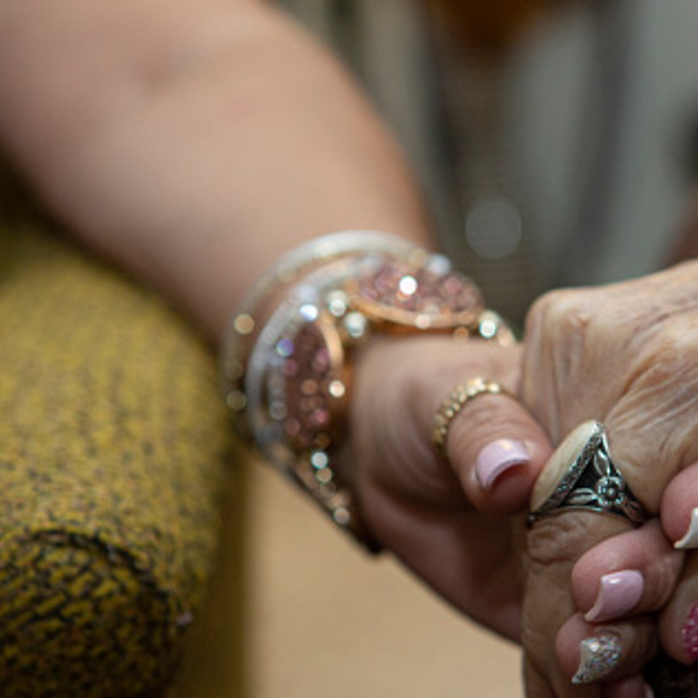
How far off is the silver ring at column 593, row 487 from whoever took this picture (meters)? 0.270 m
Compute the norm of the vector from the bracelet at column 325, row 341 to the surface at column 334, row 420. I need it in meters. 0.019 m
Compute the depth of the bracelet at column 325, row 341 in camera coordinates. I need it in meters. 0.342 m
